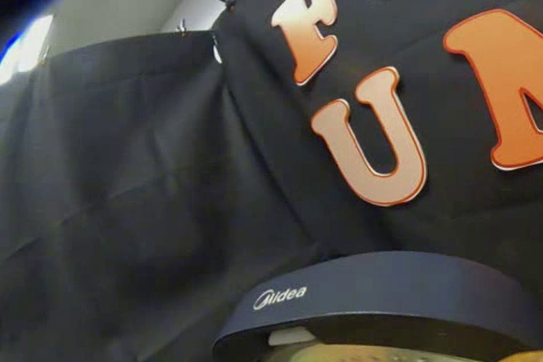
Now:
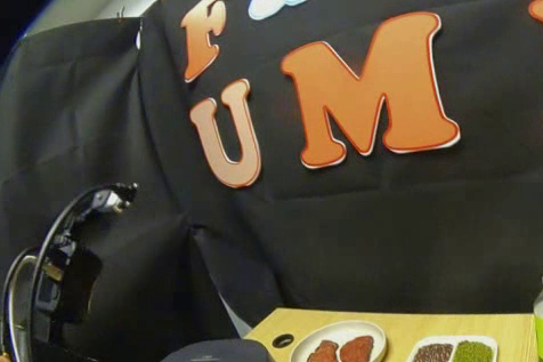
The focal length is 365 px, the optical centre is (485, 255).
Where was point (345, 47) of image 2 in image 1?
[533, 15]
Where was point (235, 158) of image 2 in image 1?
[386, 168]
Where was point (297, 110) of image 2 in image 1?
[478, 96]
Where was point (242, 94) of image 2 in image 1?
[388, 86]
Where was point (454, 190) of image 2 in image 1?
out of view
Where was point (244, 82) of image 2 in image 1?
[390, 71]
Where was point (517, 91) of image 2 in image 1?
out of view
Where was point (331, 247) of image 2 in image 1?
[536, 267]
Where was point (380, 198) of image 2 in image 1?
out of view
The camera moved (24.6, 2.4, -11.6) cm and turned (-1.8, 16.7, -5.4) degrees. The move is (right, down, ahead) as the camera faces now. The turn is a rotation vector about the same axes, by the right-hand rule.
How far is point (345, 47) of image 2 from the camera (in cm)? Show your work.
Same point in image 1: (533, 15)
Lens distortion: too large to triangulate
Estimated depth ≈ 54.9 cm
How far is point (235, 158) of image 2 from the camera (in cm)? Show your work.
Same point in image 1: (386, 168)
Lens distortion: too large to triangulate
Estimated depth ≈ 68.2 cm
